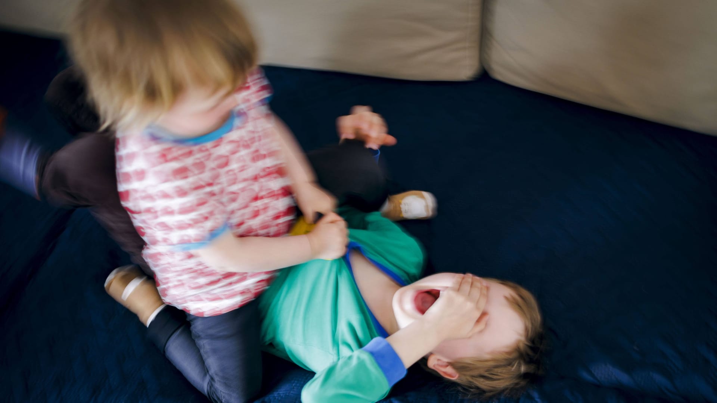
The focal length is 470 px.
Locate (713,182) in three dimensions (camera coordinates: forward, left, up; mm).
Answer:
(1094, -829, 45)

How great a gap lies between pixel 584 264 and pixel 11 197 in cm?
140

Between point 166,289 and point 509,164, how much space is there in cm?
85

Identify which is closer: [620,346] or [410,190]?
[620,346]

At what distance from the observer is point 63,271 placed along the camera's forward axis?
41.2 inches

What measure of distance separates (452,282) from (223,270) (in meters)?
0.41

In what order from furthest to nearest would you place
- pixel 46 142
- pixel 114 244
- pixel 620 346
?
1. pixel 46 142
2. pixel 114 244
3. pixel 620 346

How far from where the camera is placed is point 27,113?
1.39 m

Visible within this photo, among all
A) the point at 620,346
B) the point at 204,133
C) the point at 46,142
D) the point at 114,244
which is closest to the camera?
the point at 204,133

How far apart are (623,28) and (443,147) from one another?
0.50m

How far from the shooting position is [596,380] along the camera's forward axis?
863mm

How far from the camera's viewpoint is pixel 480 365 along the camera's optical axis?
0.84m

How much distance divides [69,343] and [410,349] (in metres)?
0.69

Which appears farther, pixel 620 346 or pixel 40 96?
pixel 40 96

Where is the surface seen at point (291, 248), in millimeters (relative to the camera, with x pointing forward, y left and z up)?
(807, 116, -81)

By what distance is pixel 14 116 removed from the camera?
1203mm

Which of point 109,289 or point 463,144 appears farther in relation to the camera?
point 463,144

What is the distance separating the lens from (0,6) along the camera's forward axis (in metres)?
1.65

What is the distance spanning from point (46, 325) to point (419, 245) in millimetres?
797

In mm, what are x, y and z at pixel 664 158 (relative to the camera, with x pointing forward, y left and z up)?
(1148, -751, 106)

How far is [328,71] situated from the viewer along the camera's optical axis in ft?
4.80

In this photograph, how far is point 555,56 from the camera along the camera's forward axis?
1.23m

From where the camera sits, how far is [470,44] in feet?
4.45
